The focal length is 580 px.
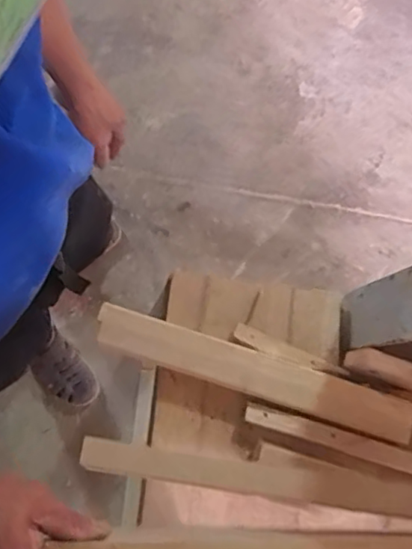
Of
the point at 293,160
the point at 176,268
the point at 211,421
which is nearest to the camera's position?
the point at 211,421

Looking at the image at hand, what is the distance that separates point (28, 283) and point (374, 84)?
1393 mm

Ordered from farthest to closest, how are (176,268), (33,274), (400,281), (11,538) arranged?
1. (176,268)
2. (400,281)
3. (33,274)
4. (11,538)

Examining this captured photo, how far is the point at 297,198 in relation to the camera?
154.0cm

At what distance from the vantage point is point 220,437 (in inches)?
27.32

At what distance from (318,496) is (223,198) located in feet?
3.299

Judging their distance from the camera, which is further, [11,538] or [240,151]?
[240,151]

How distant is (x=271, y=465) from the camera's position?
62.7cm

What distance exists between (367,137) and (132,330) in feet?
3.765

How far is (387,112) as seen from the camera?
1611 mm

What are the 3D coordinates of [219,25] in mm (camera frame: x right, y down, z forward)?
(37, -700, 1609)

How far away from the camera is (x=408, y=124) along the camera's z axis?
5.315 ft

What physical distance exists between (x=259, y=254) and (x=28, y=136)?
3.781ft

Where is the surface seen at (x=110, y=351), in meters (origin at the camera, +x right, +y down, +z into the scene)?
(-0.231, 0.183, 1.392)

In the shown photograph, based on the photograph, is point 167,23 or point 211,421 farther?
point 167,23

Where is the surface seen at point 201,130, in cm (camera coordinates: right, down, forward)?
(-1.4, -39.0, 155.8)

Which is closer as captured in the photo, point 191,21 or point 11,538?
point 11,538

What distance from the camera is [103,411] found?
55.34 inches

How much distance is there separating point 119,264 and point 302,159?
56.1cm

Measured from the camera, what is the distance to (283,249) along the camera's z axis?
58.66 inches

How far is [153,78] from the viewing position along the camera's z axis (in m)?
1.555

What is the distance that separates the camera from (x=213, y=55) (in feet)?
5.218

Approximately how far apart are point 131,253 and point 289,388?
2.945 feet
